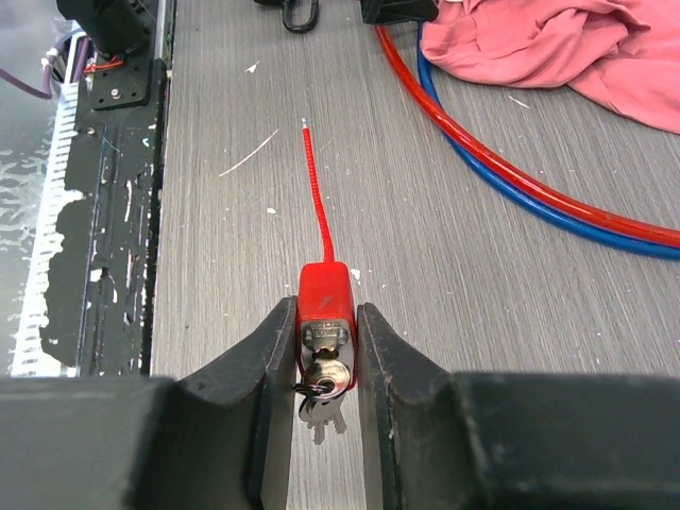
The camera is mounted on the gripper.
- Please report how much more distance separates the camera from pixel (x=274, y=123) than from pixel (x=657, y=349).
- 12.6 cm
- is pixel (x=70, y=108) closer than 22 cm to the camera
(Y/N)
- N
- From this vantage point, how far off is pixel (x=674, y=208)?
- 35.7 cm
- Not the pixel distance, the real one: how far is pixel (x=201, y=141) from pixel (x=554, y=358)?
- 39.8 cm
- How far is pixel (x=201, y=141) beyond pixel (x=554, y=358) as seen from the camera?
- 12.3 cm
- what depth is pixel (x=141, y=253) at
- 41.1 cm
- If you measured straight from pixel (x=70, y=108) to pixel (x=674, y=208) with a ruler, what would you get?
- 63.7 cm
